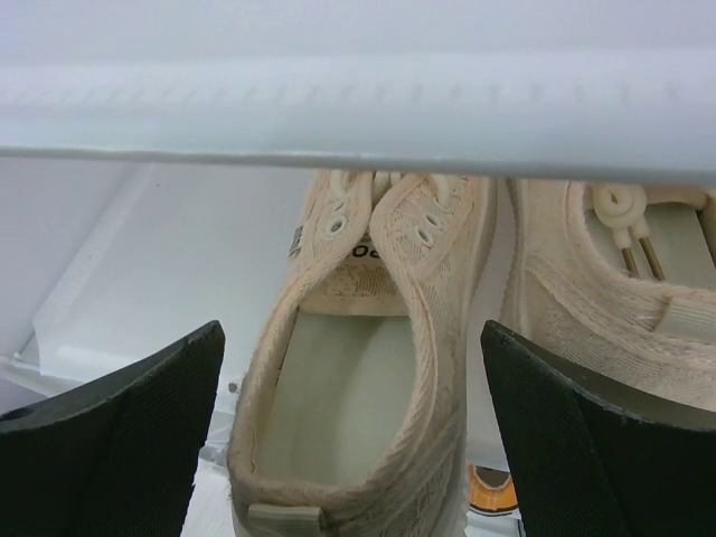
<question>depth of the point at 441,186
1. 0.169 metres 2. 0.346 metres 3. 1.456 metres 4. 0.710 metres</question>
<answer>1. 0.169 metres</answer>
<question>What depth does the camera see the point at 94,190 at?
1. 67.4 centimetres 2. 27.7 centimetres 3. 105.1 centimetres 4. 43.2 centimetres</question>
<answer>2. 27.7 centimetres</answer>
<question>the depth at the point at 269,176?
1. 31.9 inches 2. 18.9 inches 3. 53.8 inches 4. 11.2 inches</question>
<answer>4. 11.2 inches</answer>
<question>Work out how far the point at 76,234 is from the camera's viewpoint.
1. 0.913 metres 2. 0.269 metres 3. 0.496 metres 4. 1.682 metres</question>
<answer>2. 0.269 metres</answer>
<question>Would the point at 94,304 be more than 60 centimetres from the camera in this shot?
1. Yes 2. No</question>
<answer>2. No</answer>
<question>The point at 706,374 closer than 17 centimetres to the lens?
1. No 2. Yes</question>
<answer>2. Yes</answer>
